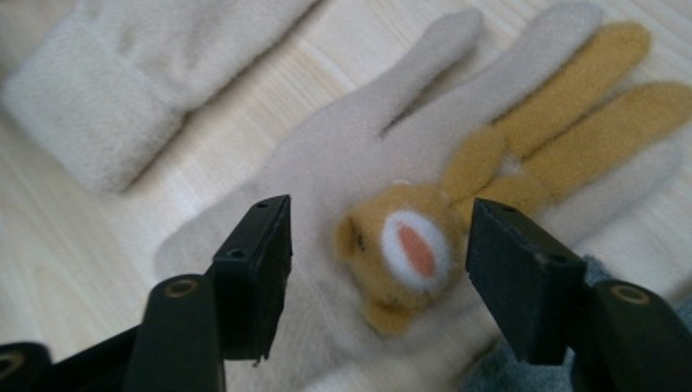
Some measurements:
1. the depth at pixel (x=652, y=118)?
0.127 meters
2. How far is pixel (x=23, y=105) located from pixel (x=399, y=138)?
0.169 meters
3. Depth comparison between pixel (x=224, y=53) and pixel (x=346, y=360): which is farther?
Pixel (x=224, y=53)
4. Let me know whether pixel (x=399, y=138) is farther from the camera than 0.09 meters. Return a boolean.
True
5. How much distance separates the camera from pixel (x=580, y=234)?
0.129 meters
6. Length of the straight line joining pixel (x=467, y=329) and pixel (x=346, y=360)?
0.046 meters
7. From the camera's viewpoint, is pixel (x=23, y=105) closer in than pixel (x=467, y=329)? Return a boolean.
False
